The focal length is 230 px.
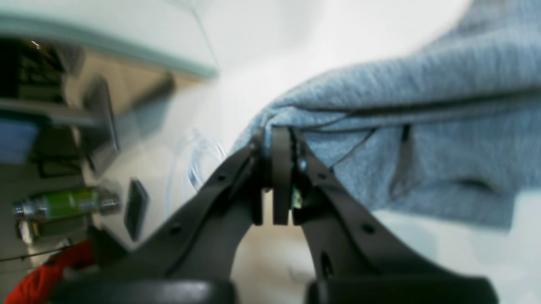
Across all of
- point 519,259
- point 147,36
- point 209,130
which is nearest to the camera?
point 519,259

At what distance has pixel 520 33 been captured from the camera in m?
0.134

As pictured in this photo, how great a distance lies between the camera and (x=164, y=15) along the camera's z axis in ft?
0.950

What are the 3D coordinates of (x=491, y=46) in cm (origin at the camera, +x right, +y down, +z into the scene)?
(13.2, -6.6, 13.7)

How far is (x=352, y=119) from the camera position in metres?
0.178

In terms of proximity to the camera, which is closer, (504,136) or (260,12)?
(504,136)

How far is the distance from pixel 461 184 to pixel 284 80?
0.618ft

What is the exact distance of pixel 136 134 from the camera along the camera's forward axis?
527 millimetres

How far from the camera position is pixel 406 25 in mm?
177

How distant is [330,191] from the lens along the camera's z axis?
7.7cm

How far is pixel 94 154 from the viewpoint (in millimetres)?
695

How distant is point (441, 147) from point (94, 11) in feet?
1.082

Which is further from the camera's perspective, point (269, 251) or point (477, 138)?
point (269, 251)

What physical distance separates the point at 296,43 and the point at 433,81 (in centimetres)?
13.9

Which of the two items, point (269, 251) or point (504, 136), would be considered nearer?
point (504, 136)

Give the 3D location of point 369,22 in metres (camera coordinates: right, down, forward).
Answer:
(0.080, -0.112, 0.193)

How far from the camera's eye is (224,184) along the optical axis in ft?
0.264

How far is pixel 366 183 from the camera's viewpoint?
184 mm

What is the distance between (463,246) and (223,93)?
0.307m

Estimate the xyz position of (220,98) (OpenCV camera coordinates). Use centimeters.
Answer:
(-7.9, -8.2, 33.4)

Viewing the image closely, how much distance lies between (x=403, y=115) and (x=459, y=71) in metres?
0.042

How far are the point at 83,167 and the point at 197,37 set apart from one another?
763mm

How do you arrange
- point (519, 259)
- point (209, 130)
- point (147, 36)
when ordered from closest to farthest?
point (519, 259) → point (147, 36) → point (209, 130)
